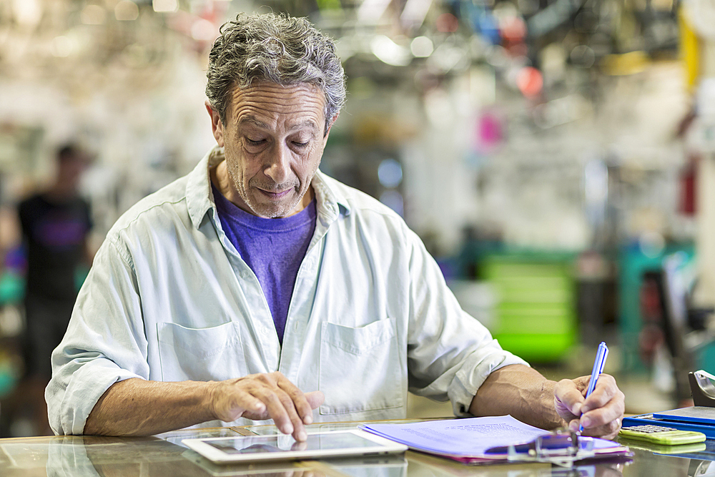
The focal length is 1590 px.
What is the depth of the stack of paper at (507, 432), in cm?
202.0
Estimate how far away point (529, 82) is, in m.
7.36
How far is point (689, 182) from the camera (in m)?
7.19
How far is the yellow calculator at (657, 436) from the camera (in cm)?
206.0
